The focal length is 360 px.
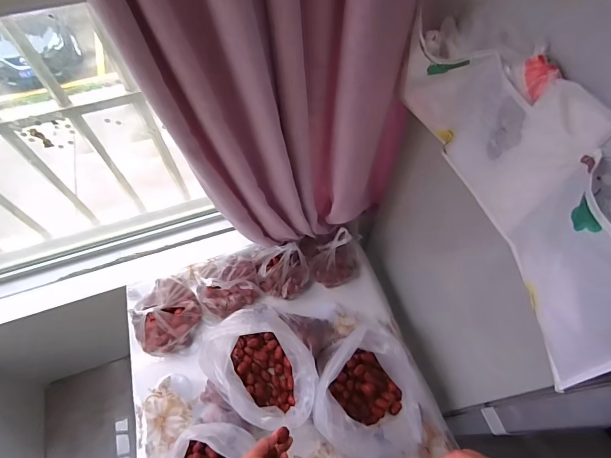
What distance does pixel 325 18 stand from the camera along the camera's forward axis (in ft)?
1.475

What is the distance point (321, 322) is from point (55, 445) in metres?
1.027

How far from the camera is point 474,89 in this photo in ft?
1.442

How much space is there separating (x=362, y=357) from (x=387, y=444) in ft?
0.545

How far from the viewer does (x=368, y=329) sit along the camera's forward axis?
2.334 ft

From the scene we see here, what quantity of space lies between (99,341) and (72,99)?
110.6cm

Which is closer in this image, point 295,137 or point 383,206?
point 295,137

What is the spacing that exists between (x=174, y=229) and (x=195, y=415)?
1.577 feet

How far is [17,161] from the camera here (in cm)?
78.6

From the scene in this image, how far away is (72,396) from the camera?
1.225 metres

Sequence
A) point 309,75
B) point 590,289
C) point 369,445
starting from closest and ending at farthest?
1. point 590,289
2. point 309,75
3. point 369,445

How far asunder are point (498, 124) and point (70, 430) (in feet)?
4.869

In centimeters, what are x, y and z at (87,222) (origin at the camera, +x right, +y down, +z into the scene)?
(-60.5, -1.9, 98.7)

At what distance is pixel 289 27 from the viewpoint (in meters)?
0.411

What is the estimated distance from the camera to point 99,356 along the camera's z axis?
4.764 feet

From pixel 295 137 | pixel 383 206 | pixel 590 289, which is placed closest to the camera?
pixel 590 289

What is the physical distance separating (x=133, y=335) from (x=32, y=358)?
67.5 centimetres

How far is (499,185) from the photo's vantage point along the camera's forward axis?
445 mm

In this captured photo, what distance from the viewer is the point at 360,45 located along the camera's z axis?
440 mm

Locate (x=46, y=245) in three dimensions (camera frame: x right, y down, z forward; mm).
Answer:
(-679, 43, 932)

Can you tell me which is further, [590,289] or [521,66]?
[521,66]

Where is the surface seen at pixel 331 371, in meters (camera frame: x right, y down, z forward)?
(0.050, 0.269, 0.670)

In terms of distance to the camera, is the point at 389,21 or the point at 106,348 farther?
the point at 106,348
